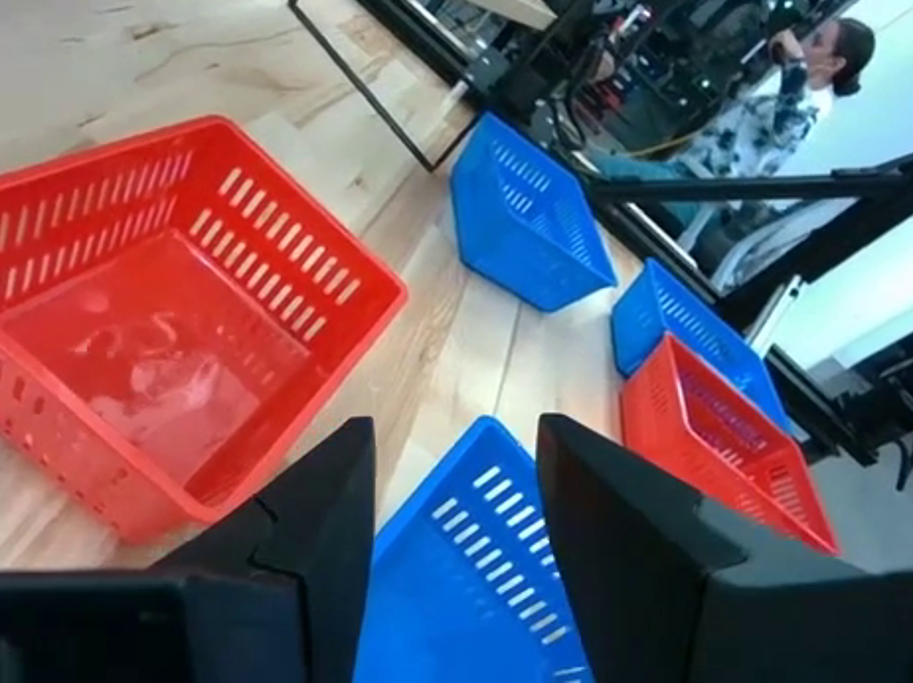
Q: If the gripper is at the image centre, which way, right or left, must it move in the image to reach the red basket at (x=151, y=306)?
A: Left.
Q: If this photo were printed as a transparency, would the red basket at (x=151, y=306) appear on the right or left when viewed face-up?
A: Left.
